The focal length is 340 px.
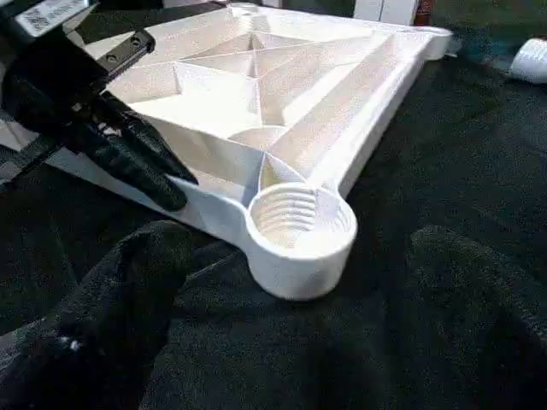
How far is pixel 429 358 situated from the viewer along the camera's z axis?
164 millimetres

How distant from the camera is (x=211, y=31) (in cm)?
47.8

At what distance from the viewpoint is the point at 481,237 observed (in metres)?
0.236

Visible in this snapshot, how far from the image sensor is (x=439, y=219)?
248mm

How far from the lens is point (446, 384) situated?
0.504 ft

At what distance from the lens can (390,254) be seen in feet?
0.712

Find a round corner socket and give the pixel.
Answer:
(300, 223)

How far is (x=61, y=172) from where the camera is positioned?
0.275m
